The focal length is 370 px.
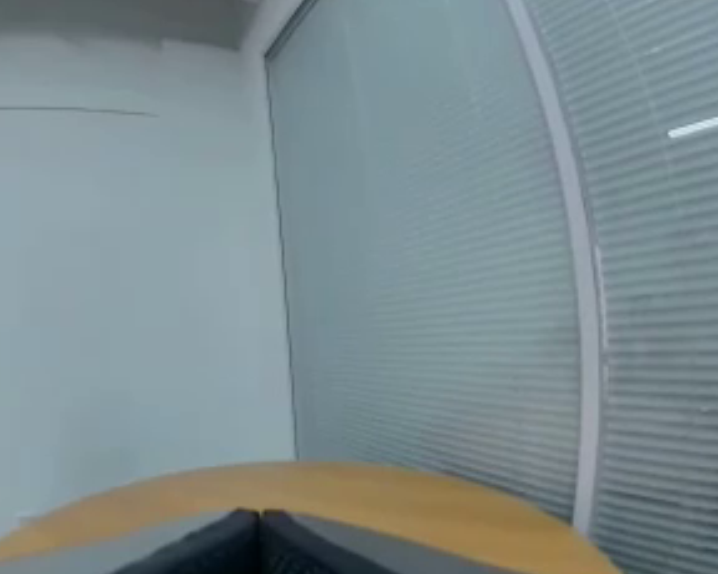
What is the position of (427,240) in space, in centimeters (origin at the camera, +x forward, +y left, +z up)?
(98.4, -17.6, 11.7)

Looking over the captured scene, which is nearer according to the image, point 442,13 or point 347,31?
point 442,13

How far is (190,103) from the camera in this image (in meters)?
1.68

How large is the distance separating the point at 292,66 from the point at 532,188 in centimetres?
121.2

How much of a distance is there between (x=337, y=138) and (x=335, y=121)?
7.0cm

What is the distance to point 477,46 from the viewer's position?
84.6 cm

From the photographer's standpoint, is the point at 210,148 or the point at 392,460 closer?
the point at 392,460

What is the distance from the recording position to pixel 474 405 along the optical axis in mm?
855

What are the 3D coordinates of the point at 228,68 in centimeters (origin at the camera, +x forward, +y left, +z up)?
(185.4, 66.2, 122.3)

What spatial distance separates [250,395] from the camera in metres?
1.56

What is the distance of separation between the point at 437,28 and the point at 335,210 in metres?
0.63

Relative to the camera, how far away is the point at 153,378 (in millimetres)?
1335

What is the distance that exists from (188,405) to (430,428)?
3.300ft

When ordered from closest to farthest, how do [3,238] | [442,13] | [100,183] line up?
[442,13]
[3,238]
[100,183]

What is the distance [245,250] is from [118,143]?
0.78 meters

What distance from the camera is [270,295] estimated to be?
1.57 m

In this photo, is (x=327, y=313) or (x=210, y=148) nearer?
(x=327, y=313)

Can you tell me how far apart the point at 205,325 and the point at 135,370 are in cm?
35.5

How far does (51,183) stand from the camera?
4.019ft

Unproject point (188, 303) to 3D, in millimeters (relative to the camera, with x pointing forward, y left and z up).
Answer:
(1485, 721, -62)

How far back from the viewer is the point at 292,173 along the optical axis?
1.51m

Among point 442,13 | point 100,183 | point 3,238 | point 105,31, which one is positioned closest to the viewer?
point 442,13

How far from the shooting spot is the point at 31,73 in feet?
4.02
